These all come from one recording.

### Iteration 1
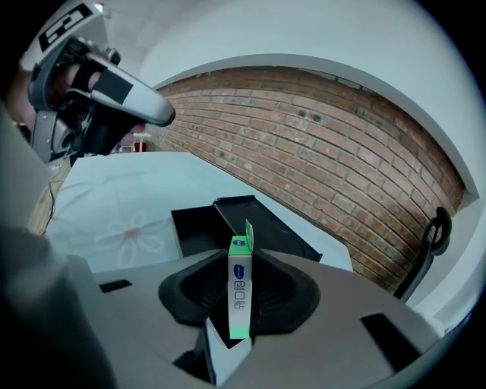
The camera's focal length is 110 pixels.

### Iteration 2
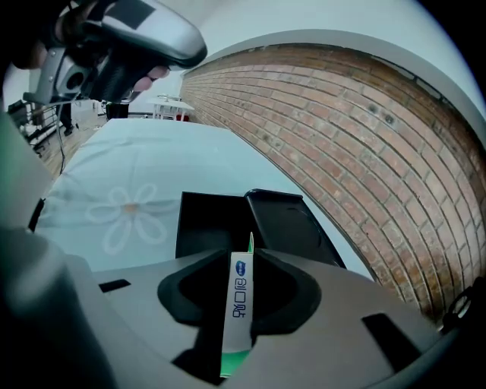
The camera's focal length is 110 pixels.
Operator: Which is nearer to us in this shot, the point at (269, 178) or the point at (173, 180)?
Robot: the point at (173, 180)
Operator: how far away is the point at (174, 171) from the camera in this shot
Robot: approx. 25.1 centimetres
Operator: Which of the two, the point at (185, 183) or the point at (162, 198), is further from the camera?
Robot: the point at (185, 183)
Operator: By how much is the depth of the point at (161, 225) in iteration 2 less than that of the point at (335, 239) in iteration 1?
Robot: 26.3 centimetres
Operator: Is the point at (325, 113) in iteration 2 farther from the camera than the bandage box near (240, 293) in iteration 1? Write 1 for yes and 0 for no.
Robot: 1
